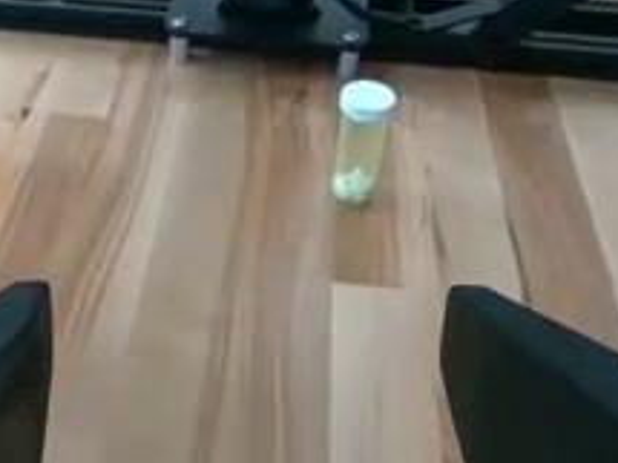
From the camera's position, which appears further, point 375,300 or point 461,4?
point 461,4

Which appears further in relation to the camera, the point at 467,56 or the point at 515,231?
the point at 467,56

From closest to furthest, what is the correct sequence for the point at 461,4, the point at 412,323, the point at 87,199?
the point at 412,323 → the point at 87,199 → the point at 461,4

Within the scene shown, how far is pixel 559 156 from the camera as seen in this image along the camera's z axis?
0.535 metres

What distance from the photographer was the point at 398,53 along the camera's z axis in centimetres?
59.0

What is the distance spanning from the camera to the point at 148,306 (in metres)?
0.417

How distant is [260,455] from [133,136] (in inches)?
8.47

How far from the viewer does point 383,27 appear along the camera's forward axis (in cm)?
58.1

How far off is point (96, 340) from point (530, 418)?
1.080ft

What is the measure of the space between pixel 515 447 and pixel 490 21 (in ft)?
1.688

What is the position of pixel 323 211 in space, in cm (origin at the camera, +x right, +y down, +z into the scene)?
(0.6, -1.1, 48.1)

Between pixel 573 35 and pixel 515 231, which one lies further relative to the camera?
pixel 573 35

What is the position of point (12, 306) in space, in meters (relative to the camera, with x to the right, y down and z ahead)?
(-0.031, 0.008, 0.094)

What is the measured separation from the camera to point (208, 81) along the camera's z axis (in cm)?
55.9

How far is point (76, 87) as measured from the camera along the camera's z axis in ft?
1.783

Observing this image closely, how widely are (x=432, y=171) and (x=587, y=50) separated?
0.492 feet

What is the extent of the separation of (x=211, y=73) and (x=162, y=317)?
205 millimetres

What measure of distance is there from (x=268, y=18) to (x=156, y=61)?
0.075 m

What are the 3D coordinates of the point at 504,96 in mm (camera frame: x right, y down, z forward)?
(115, -82, 576)

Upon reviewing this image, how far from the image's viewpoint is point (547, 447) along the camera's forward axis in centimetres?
8.9

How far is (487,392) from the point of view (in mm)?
100

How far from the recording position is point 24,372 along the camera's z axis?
0.282 ft

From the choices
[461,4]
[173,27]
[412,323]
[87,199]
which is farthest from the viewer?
[461,4]
